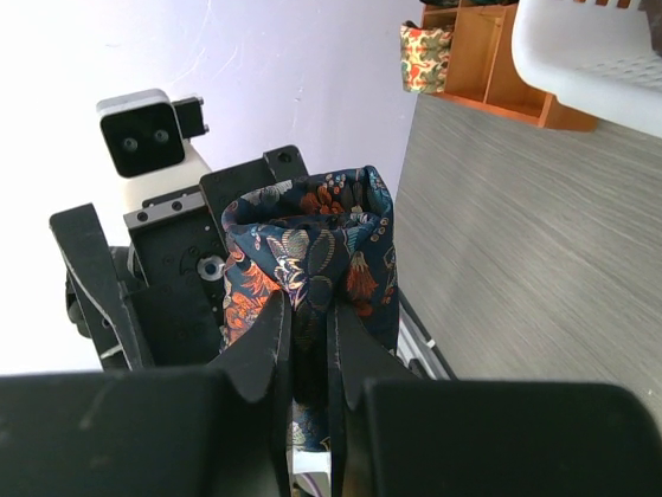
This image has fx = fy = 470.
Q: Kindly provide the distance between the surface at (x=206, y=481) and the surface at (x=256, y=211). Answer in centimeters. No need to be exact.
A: Roughly 12 cm
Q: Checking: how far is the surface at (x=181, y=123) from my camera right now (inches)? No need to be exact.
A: Roughly 11 in
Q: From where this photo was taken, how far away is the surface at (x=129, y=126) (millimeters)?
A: Roughly 256 mm
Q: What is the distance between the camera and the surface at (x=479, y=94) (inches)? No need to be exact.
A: Roughly 19 in
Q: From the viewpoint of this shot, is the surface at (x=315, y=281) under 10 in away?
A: Yep
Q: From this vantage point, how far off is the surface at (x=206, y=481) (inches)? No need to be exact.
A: Roughly 2 in
